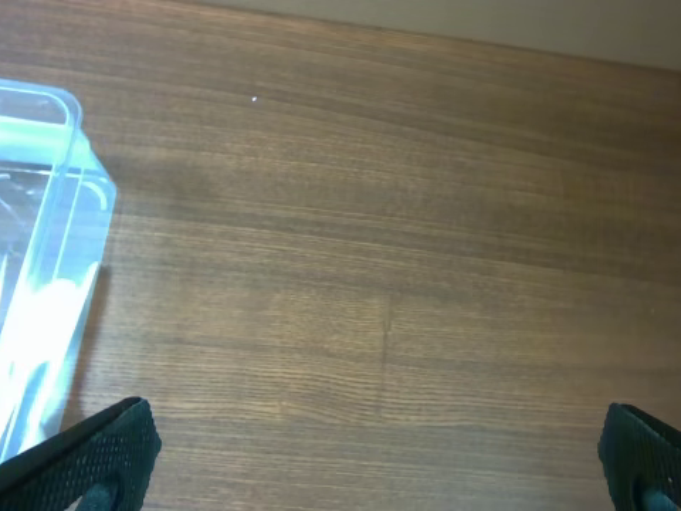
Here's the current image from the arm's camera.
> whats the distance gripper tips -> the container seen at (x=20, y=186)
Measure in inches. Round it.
about 16 inches
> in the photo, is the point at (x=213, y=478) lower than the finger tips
yes
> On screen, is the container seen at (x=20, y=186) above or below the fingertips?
above
